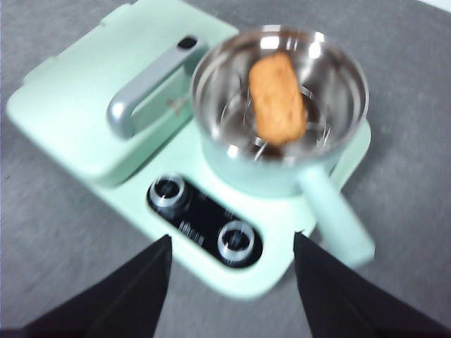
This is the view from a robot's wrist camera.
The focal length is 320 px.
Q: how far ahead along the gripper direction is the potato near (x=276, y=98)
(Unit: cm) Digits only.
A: 17.6
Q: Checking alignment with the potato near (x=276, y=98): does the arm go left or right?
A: right
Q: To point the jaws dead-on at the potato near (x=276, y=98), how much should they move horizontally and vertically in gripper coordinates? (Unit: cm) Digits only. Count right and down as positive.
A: 3.9, -2.8
